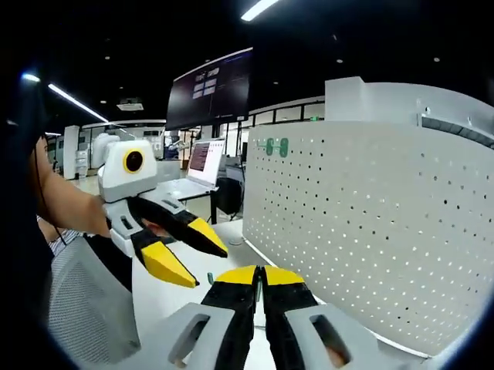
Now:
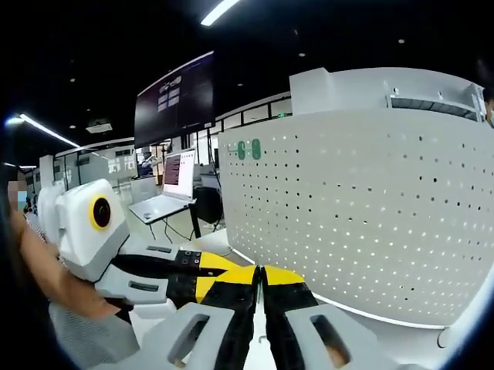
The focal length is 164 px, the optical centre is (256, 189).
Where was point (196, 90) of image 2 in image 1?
[232, 83]
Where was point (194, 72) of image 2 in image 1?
[232, 65]
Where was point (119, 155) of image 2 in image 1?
[147, 135]
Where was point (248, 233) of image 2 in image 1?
[263, 226]
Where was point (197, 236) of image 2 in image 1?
[212, 222]
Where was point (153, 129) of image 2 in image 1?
[186, 115]
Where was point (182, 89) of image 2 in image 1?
[219, 81]
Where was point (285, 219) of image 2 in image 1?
[301, 218]
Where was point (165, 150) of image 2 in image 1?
[194, 137]
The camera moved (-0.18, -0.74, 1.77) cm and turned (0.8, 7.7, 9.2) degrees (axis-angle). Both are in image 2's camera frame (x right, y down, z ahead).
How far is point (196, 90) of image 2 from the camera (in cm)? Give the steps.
In image 1: (232, 83)
Lens distortion: too large to triangulate
Estimated depth ≈ 52.7 cm
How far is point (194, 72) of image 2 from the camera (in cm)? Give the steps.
In image 1: (232, 65)
Lens distortion: too large to triangulate
Estimated depth ≈ 51.4 cm
